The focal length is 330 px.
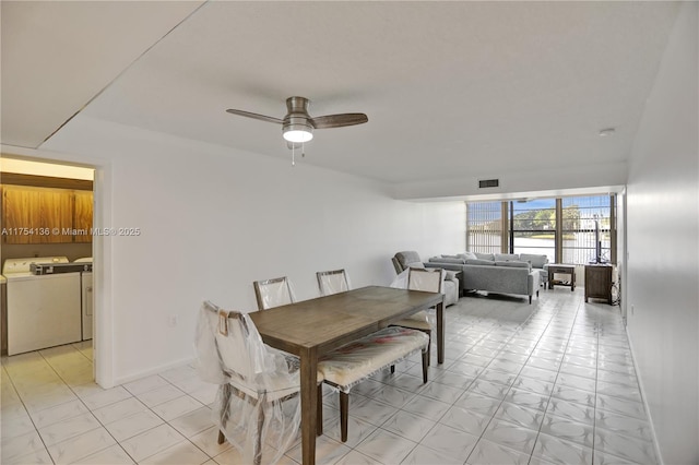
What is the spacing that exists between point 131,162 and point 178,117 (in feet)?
2.32

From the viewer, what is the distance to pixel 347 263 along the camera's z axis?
221 inches

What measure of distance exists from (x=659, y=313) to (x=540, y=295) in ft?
18.3

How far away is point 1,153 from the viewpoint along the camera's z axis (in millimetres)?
2484

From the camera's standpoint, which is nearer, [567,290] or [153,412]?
[153,412]

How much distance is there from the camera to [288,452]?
6.82ft

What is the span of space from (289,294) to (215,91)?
1846 mm

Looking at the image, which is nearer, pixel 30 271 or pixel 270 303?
pixel 270 303

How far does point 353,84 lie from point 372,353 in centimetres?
191

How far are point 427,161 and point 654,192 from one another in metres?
2.71

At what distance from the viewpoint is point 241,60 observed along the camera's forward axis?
1.88 meters

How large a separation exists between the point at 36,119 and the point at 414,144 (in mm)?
3144

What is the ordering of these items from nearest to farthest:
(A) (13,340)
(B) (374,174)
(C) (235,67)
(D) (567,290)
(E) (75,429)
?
(C) (235,67)
(E) (75,429)
(A) (13,340)
(B) (374,174)
(D) (567,290)

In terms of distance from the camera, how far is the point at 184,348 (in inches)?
136

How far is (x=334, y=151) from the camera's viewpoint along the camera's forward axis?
13.3 feet

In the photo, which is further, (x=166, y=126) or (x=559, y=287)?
(x=559, y=287)

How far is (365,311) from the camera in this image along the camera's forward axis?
2.74m

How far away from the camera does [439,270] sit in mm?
3793

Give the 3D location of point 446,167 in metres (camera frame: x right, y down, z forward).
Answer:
(1.46, -0.98, 5.04)

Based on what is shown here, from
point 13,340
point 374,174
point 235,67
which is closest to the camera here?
point 235,67

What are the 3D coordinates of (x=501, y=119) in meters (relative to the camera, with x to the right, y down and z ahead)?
(1.31, -0.97, 2.88)

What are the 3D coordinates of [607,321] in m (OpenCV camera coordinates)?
(3.79, 1.31, 4.90)

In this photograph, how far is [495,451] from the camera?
205cm
